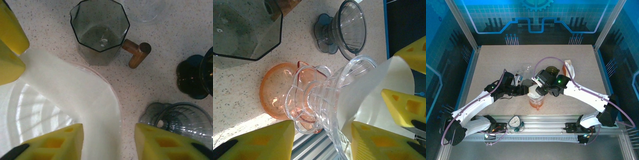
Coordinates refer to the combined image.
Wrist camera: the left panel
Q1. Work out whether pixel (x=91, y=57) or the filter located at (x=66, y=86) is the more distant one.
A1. Pixel (x=91, y=57).

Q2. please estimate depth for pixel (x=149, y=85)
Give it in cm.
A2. About 28.2 centimeters.

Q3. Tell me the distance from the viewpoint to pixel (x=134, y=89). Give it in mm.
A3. About 279 millimeters.

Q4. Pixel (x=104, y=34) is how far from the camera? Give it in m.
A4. About 0.281 meters.

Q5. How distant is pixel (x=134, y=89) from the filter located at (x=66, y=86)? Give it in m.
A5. About 0.193 meters.

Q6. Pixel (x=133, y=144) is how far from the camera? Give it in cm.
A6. About 27.1 centimeters.

